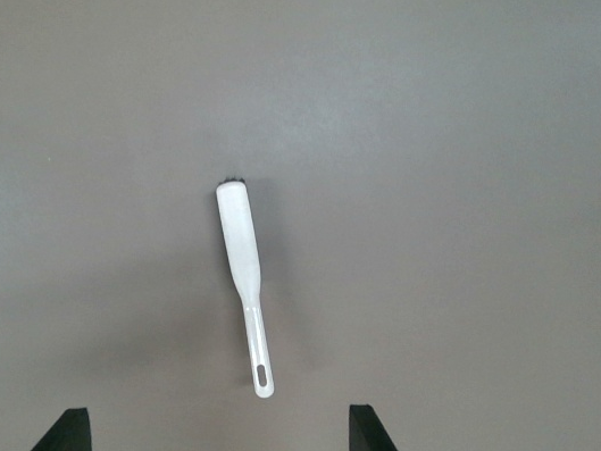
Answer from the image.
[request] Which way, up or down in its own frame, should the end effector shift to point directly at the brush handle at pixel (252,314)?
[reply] down
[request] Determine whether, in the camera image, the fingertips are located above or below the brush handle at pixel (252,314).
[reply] below
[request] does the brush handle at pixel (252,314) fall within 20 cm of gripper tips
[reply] no
